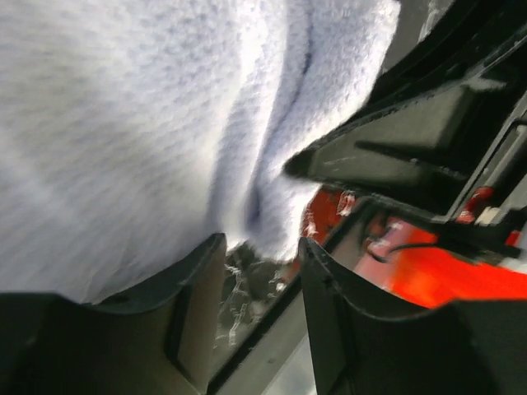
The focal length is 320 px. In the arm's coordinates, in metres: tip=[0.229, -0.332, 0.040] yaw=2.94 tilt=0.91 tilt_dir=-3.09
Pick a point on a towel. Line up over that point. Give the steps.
Towel: pixel (156, 115)
Going straight down, the gripper lands at: (239, 229)
Error right in the image ≈ -0.028 m
Error up in the image ≈ 0.067 m
Image right, in the arm's axes = (cos(yaw), sin(yaw)) = (cos(2.94), sin(2.94)) = (-0.980, 0.200)
Image up, in the arm's axes = (-sin(yaw), cos(yaw)) = (-0.200, -0.980)
Move = error right × image right + error up × image up = -0.028 × (-0.980, 0.200) + 0.067 × (-0.200, -0.980) = (0.014, -0.071) m
Target = tip + move = (0.229, -0.332) + (0.014, -0.071) = (0.243, -0.403) m
Length of the move = √(0.014² + (-0.071)²) = 0.072 m
Lined up already (within 0.02 m)? 0.072 ≥ 0.02, so no
